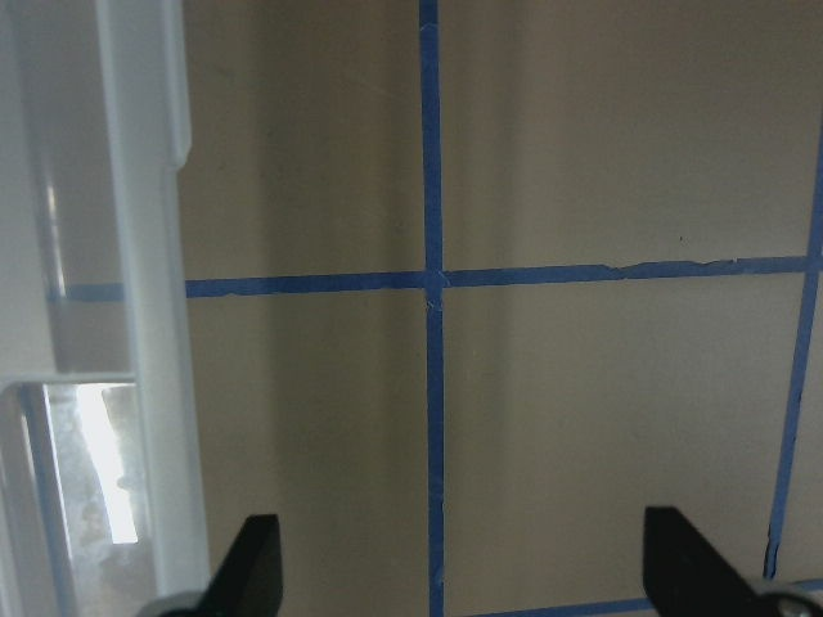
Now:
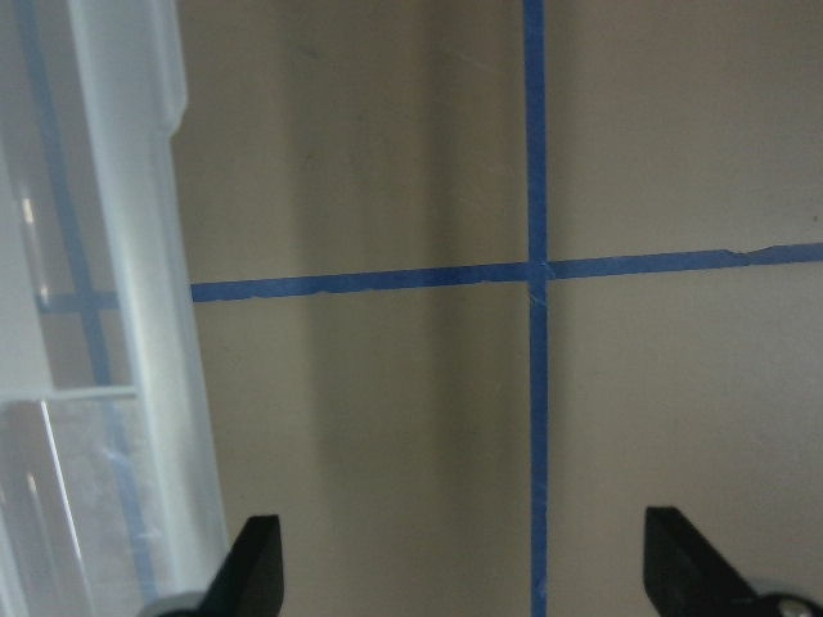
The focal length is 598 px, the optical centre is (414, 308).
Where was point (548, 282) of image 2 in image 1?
[443, 289]
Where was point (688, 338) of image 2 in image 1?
[571, 344]
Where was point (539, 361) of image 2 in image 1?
[436, 363]
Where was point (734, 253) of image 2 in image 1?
[611, 268]
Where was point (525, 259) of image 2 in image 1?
[422, 268]
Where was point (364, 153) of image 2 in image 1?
[272, 166]
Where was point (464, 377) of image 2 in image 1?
[366, 376]
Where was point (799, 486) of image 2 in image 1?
[673, 481]
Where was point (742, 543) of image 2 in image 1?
[623, 534]
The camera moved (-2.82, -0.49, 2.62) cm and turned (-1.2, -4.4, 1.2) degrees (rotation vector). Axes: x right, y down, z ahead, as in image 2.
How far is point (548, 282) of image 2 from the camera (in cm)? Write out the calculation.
Same point in image 1: (443, 289)
Lens distortion: small
With the camera's turn undone = (443, 289) rotated by (1.2, 4.4, -1.2) degrees = (489, 275)
Parallax in x = 489 − 548 = -59 px
Pixels from centre = 489 − 414 = 75 px
Depth = (focal length × move right − pixels from centre × move ahead) ÷ parallax = (598 × (-2.82) − 75 × 2.62) ÷ (-59) = (-1686.36 − 196.5) ÷ (-59) = -1882.86 ÷ (-59) = 31.9 cm
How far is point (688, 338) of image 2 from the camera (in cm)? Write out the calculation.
Same point in image 1: (571, 344)
Lens distortion: small
With the camera's turn undone = (571, 344) rotated by (1.2, 4.4, -1.2) degrees = (622, 328)
Parallax in x = 622 − 688 = -66 px
Pixels from centre = 622 − 414 = 208 px
Depth = (focal length × move right − pixels from centre × move ahead) ÷ parallax = (598 × (-2.82) − 208 × 2.62) ÷ (-66) = (-1686.36 − 544.96) ÷ (-66) = -2231.32 ÷ (-66) = 33.8 cm
